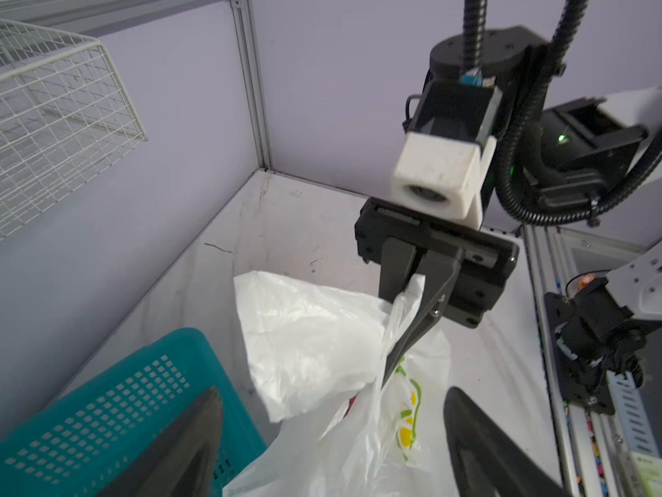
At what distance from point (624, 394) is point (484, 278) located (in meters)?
0.494

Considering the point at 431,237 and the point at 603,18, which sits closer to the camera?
the point at 431,237

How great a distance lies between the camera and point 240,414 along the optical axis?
31.8cm

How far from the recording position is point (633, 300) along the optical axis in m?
0.363

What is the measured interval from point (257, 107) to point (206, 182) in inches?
9.26

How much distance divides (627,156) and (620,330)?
1.083 ft

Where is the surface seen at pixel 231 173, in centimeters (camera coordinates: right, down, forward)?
(-25.4, -17.9, 71.5)

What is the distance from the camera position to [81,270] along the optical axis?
16.87 inches

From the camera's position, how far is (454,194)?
0.107m

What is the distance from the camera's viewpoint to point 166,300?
1.724 ft

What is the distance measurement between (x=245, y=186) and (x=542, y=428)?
0.754 m

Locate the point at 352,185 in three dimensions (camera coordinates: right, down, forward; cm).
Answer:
(6.2, -17.0, 80.5)

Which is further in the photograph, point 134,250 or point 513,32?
point 134,250

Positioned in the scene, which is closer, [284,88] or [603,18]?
[603,18]

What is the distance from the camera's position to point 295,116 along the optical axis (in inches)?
28.29

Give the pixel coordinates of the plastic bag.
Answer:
(310, 344)

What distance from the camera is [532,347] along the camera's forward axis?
1.617 feet

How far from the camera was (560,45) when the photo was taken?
12.0 centimetres
